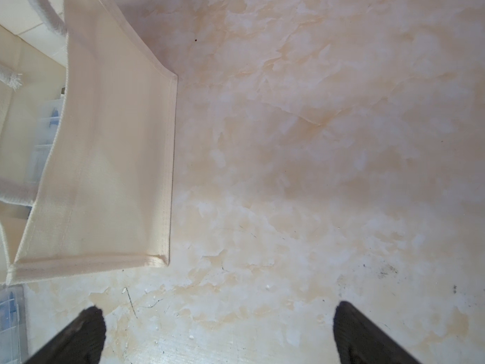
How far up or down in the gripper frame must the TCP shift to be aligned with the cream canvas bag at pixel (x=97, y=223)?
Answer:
Down: 2.8 centimeters
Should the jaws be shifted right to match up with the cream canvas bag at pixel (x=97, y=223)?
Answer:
No
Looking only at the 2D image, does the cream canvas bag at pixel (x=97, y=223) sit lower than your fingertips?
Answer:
No
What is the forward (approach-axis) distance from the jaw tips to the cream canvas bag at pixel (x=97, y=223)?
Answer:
10.3 centimeters
